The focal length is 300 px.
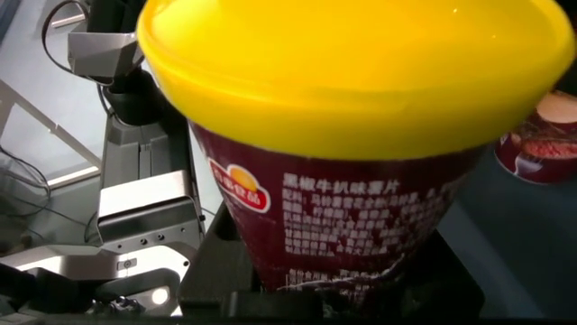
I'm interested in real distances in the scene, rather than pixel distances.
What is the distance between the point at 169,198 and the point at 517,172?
42.9 centimetres

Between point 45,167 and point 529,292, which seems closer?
point 529,292

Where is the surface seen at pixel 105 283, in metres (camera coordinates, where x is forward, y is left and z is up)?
(0.381, 0.238, -0.157)

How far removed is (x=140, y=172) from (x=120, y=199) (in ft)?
0.165

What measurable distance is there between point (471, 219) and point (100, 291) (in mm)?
431

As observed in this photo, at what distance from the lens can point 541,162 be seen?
0.262m

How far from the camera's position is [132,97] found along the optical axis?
480 millimetres

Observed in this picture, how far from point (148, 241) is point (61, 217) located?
4.670 feet

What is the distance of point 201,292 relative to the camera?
72 mm

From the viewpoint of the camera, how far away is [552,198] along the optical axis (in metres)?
0.267

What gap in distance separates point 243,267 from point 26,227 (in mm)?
1963

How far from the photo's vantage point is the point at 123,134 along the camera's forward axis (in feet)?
1.685

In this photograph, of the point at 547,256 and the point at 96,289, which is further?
the point at 96,289

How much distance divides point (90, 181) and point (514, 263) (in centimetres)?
183.5

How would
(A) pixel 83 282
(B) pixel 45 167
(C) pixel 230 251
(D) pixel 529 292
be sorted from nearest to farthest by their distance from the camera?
(C) pixel 230 251 < (D) pixel 529 292 < (A) pixel 83 282 < (B) pixel 45 167

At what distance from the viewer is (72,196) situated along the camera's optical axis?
61.11 inches

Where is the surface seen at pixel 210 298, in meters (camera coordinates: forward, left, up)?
(0.071, 0.019, -0.033)

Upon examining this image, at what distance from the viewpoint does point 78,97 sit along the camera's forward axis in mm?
1972

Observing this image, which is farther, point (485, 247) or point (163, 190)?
point (163, 190)

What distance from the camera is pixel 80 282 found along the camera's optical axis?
362 mm

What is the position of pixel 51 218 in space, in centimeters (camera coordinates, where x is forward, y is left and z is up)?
(149.8, 120.6, -28.7)

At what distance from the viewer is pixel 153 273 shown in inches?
15.53

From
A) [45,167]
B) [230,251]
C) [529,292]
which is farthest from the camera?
[45,167]
